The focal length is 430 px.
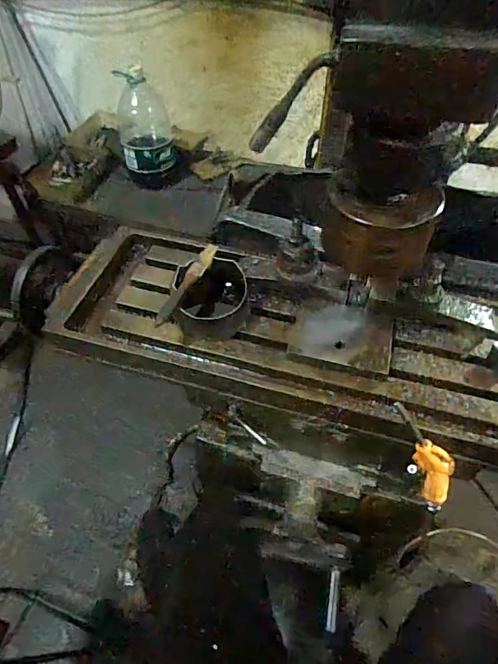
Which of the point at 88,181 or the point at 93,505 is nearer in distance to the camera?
the point at 93,505

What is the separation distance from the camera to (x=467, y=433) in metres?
0.52

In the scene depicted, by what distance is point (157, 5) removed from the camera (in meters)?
1.61

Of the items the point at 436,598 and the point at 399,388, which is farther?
the point at 436,598

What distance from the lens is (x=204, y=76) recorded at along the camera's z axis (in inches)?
66.33

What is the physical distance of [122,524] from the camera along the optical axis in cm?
131.5

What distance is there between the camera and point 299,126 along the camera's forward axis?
163.8cm

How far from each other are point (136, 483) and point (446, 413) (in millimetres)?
1029

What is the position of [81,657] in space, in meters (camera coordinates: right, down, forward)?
(-0.452, 0.878, 1.157)

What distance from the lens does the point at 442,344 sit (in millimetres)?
580

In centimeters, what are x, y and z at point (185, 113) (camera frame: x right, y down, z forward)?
(-26.4, -90.4, 177.8)

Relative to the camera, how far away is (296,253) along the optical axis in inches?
22.24

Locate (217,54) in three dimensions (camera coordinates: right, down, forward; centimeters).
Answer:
(-12.1, -105.5, 163.5)

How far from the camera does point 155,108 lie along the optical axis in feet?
4.68

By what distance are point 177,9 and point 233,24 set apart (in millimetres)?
225

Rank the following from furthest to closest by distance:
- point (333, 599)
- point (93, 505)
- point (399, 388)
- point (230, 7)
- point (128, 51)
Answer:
1. point (128, 51)
2. point (230, 7)
3. point (93, 505)
4. point (333, 599)
5. point (399, 388)

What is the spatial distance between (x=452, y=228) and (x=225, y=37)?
1.30 meters

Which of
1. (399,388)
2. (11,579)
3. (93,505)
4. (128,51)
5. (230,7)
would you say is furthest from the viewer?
(128,51)

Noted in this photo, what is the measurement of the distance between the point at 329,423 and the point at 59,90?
6.533 ft

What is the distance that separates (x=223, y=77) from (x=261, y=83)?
6.47 inches

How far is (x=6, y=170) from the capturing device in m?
1.57

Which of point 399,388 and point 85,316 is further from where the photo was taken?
point 85,316

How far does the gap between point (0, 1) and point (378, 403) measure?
6.748 ft
